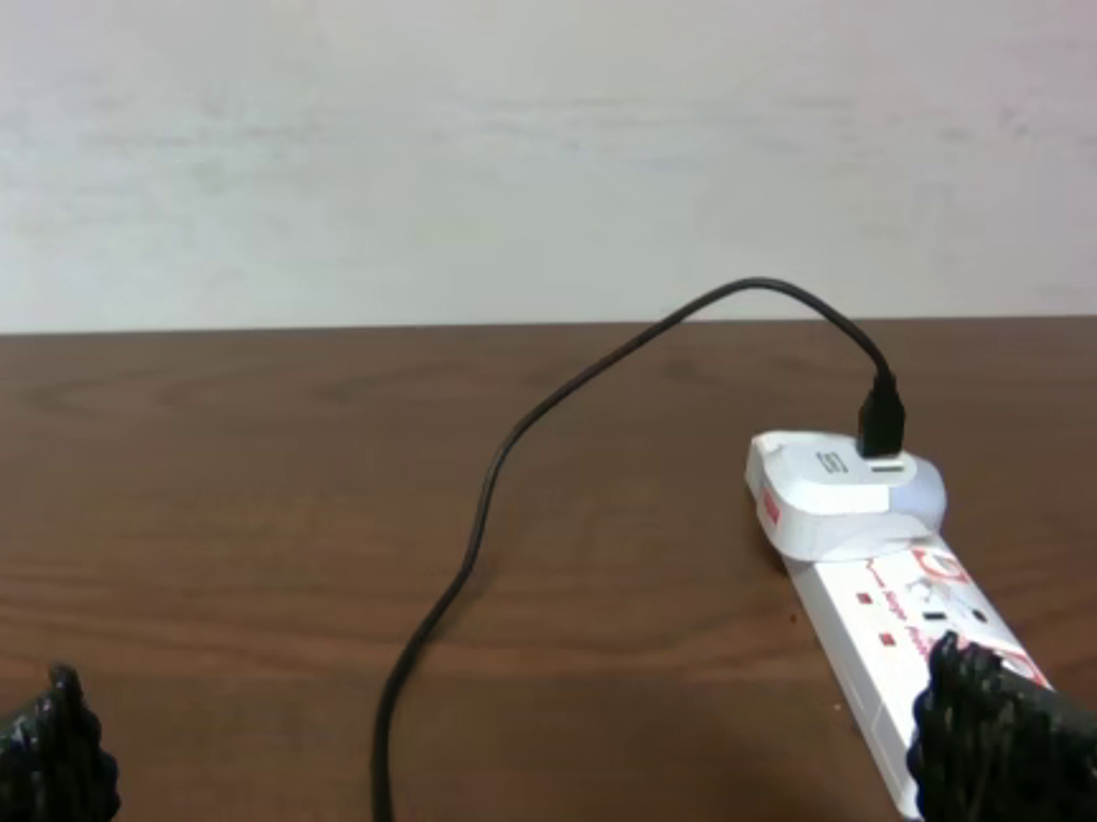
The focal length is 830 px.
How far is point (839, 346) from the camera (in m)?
0.572
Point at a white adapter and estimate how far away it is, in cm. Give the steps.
Location: (849, 511)
Edges: (818, 637), (962, 568)
Size in the image = sqrt((962 - 818)**2 + (637 - 568)**2) = 160 px
Actual size ~ 6.6 cm
Distance = focal length * actual size / size in the image = 830 * 6.6 / 160 = 34.2 cm
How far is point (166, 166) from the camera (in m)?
0.565
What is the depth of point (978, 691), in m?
0.084
